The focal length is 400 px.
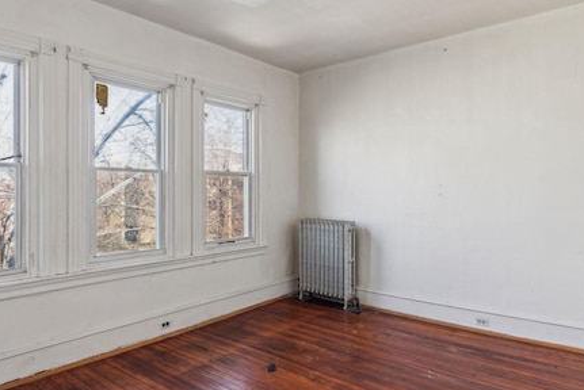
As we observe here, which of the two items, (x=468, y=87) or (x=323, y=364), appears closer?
(x=323, y=364)

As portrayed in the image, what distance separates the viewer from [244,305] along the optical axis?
173 inches

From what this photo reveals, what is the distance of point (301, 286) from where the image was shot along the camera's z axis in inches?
187

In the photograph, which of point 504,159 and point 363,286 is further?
point 363,286

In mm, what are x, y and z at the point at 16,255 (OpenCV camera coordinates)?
(-1932, 424, 2832)

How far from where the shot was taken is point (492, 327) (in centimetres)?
359

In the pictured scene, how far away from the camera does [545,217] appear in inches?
131

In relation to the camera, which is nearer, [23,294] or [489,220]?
[23,294]

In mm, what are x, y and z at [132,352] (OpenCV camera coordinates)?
(-1300, 1286, 3277)

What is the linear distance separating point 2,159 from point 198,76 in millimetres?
1829

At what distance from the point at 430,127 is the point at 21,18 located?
11.5ft

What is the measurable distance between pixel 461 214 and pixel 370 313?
1.42 meters

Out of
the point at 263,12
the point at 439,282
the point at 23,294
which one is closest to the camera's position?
the point at 23,294

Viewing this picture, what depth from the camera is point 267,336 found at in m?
3.62

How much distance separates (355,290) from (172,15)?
3.33 meters

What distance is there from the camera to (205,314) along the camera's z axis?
13.1ft

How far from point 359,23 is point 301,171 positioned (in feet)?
6.67

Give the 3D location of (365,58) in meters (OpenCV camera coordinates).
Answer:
(0.82, -1.52, 4.43)

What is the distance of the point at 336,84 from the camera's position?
4690mm

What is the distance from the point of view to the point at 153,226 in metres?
3.66

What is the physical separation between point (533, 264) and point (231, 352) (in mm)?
2644

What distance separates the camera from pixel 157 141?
3679mm

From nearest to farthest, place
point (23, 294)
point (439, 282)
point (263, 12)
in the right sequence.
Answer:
point (23, 294) → point (263, 12) → point (439, 282)
